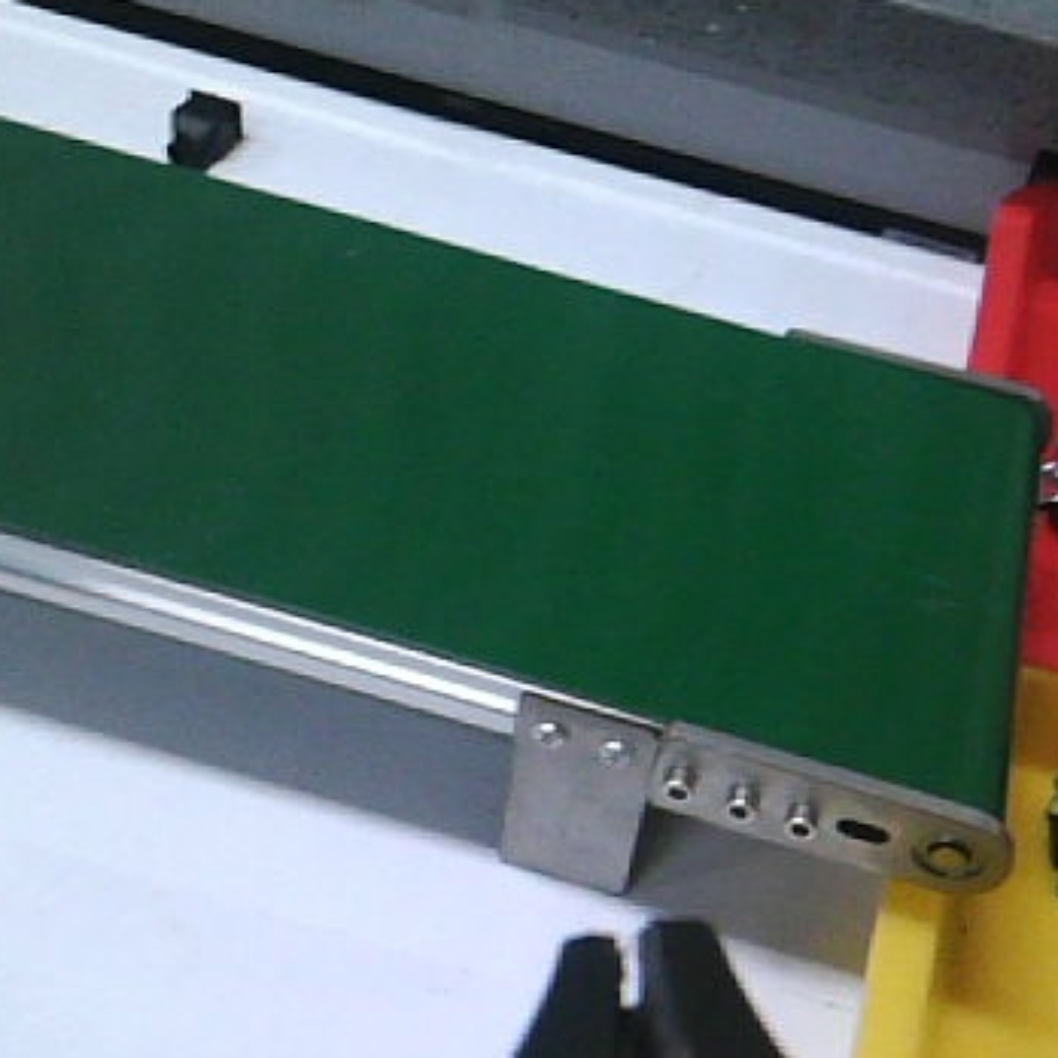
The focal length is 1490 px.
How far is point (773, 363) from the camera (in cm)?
41.8
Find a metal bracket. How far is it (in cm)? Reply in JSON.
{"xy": [582, 761], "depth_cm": 34.3}
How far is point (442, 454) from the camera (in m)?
0.378
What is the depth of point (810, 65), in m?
0.547
